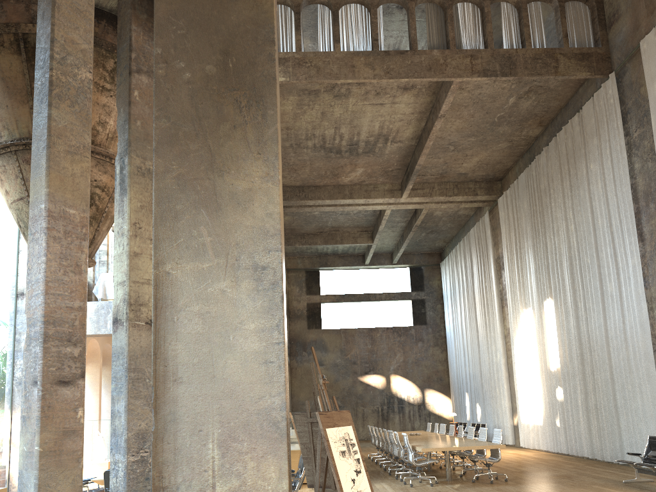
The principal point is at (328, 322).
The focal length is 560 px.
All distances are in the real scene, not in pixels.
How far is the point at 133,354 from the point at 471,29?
11690mm

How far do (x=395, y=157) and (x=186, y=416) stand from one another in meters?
14.9

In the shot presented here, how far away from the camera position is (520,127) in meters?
16.2

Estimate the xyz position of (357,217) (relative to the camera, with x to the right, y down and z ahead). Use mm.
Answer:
(1231, -4326, 23272)

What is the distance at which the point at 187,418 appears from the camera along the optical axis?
4.55 meters

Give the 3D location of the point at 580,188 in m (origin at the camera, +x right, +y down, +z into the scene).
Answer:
(6.31, -3.33, 14.06)

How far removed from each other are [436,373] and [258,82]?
24661 millimetres

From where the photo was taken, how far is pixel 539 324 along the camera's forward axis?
16716mm

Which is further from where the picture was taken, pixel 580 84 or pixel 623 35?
pixel 580 84

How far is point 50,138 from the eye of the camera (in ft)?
13.4

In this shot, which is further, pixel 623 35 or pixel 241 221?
pixel 623 35

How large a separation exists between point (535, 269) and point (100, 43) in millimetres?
13690

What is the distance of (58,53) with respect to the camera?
4.22m

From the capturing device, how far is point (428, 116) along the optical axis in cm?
1533

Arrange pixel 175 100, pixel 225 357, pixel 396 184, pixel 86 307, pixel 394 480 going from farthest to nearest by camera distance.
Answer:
pixel 396 184, pixel 394 480, pixel 175 100, pixel 225 357, pixel 86 307

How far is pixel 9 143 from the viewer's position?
6769 millimetres

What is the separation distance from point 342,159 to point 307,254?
10.9 metres

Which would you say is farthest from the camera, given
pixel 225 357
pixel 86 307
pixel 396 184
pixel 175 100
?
pixel 396 184

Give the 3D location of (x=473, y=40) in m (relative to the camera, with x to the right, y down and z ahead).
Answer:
(3.40, -6.61, 13.19)

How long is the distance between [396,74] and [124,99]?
804cm

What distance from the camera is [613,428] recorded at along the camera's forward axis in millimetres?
13029

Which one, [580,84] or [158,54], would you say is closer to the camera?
[158,54]

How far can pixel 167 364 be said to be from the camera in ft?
15.1
